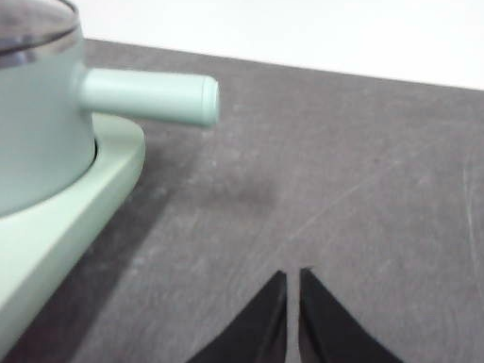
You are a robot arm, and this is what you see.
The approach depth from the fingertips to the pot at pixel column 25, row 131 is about 4.6 inches.
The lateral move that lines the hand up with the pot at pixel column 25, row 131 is 5.6 inches left.
